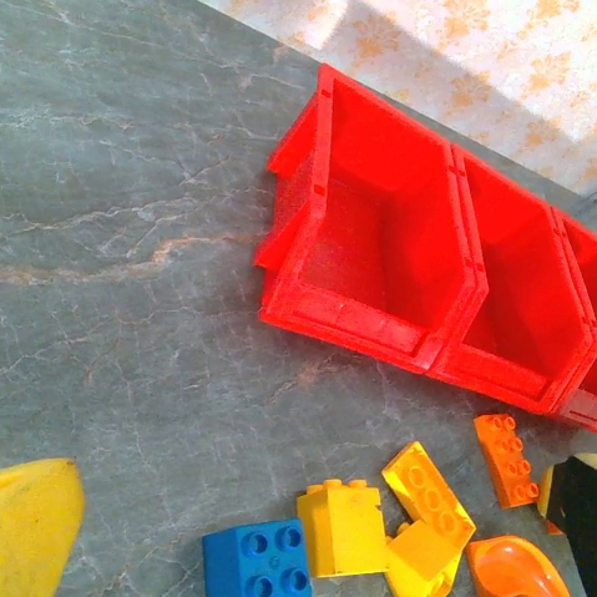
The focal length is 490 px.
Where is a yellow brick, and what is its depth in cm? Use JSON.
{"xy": [415, 480], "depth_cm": 29.8}
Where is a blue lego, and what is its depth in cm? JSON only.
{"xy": [258, 560], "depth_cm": 20.0}
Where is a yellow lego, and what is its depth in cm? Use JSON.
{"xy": [340, 516], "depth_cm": 23.5}
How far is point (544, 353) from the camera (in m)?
0.376
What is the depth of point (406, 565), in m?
0.252
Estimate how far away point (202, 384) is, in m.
0.263
